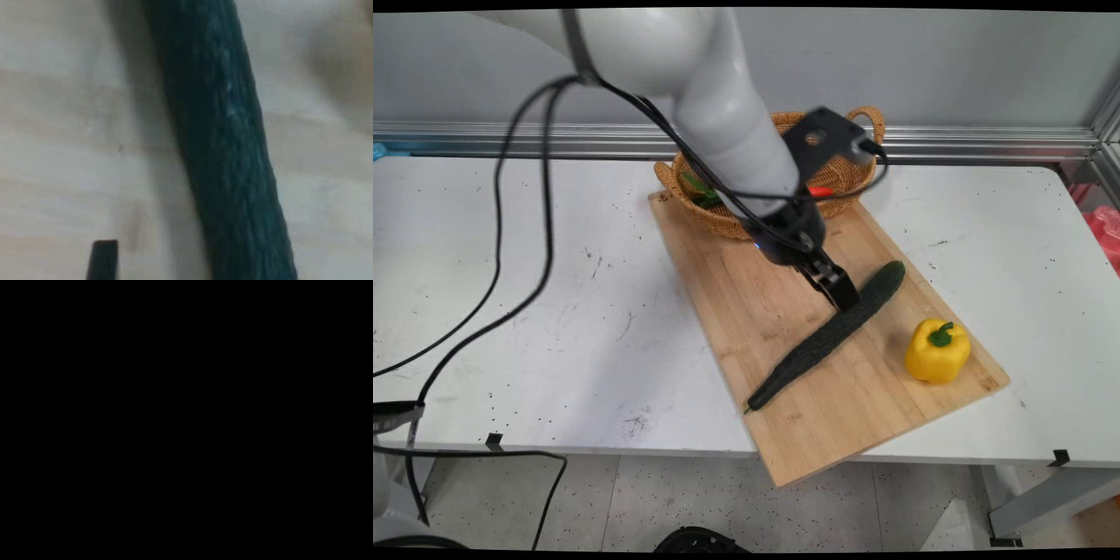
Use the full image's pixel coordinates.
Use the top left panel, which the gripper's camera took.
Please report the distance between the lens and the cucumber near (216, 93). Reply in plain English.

It's 11.1 in away.

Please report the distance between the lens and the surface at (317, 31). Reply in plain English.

It's 13.1 in away.

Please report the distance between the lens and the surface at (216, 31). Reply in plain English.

It's 11.2 in away.

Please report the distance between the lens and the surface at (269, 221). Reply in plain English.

It's 11.0 in away.

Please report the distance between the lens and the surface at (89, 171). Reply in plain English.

It's 11.9 in away.

